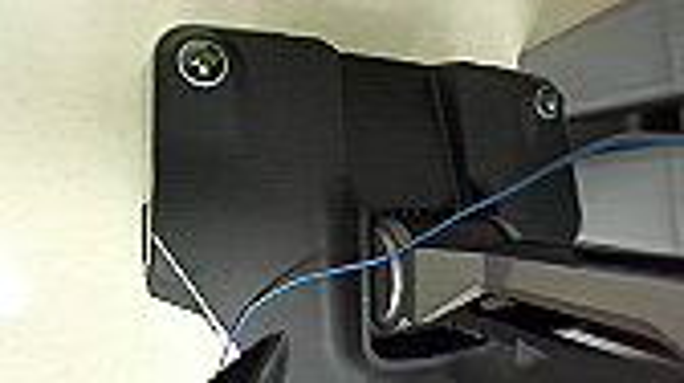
Input: How far from the camera would you say pixel column 193, row 136 is? I need it in m.
Output: 0.422 metres.
Input: Need depth of pixel column 458, row 307 from the camera. I need it in m.
Output: 0.348 metres.
Input: What's the z-distance of pixel column 164, row 266 from the camera? I need it in m.
Output: 0.399 metres.
Input: Not the pixel distance, the real one: how far is pixel column 111, row 144 from pixel column 624, row 307? I need it in m.
Output: 0.727 metres.
Input: Depth of pixel column 303, row 307 from the viewer? I need it in m.
Output: 0.421 metres.
Input: Looking at this photo, would you say pixel column 111, row 144 is nearer to the camera than pixel column 156, row 116? True or false?
Output: False.
Input: How far away does pixel column 624, row 307 sit from the point where this was shot? I need it in m.
Output: 0.217 metres.
